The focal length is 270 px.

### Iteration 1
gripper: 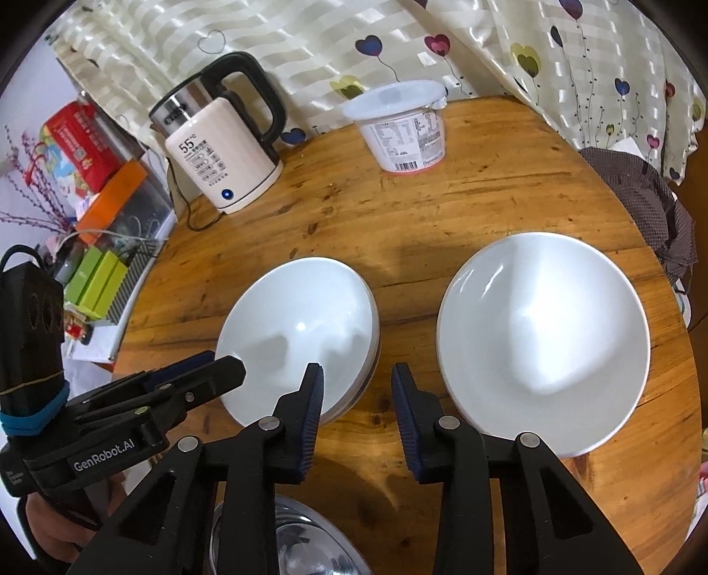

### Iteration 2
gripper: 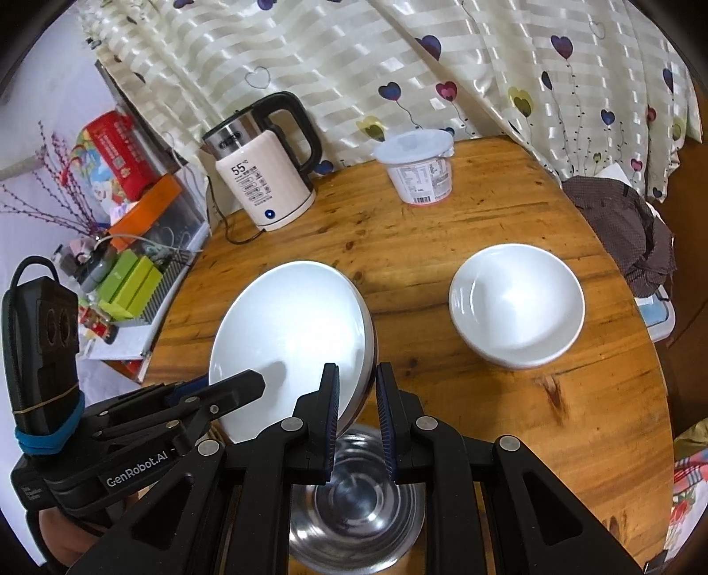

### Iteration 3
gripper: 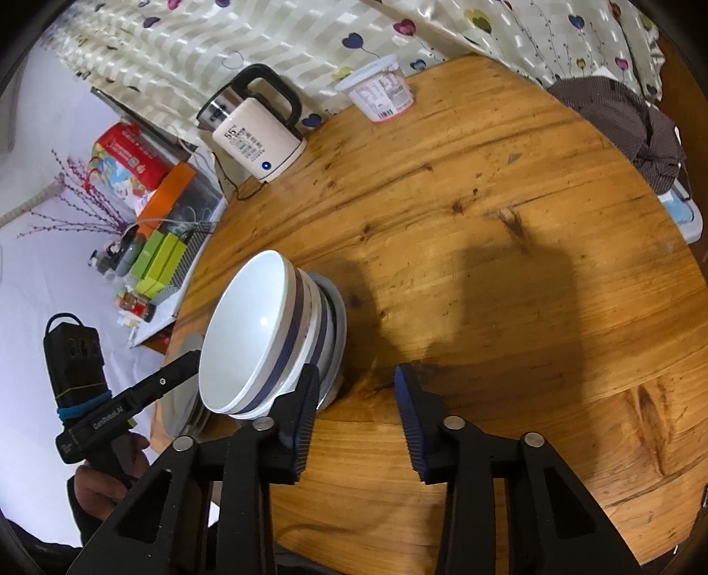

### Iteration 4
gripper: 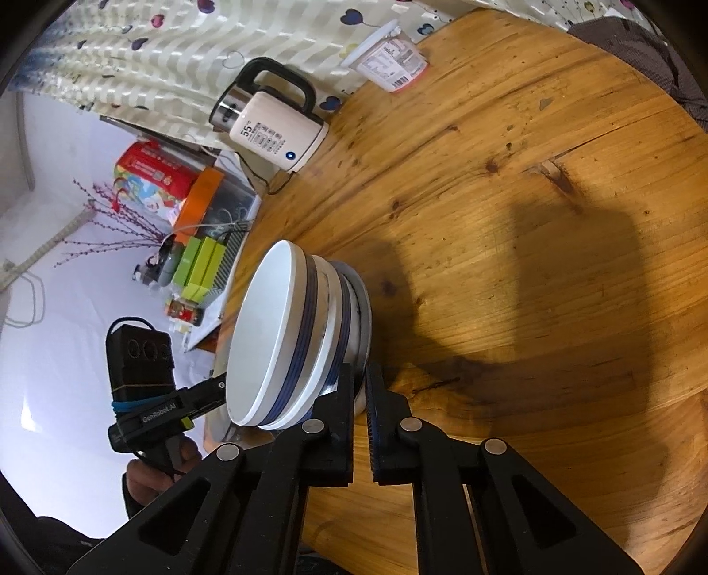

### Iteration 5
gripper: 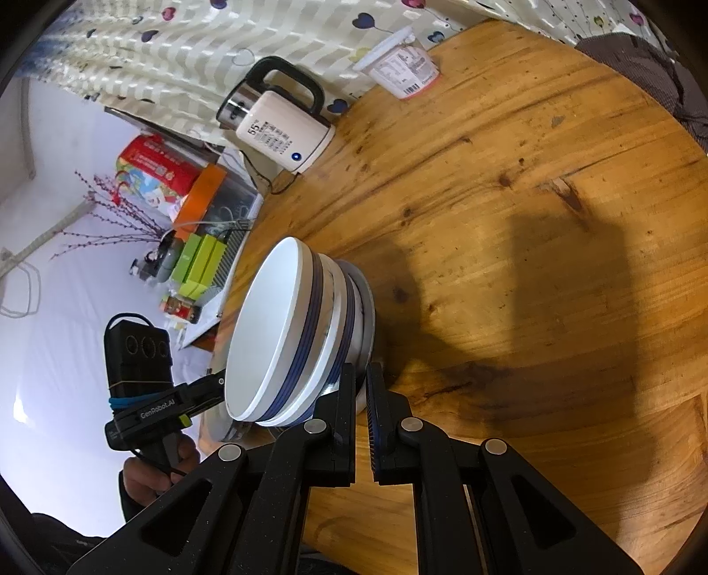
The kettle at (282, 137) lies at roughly 459mm from the camera.
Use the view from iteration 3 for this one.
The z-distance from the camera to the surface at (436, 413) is 81mm.
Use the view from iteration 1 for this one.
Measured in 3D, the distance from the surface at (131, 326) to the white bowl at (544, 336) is 597mm.
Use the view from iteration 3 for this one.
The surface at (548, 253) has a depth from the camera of 139mm.
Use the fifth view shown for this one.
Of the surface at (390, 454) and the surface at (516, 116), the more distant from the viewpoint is the surface at (516, 116).
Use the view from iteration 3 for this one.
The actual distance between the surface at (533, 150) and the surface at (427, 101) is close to 237mm.
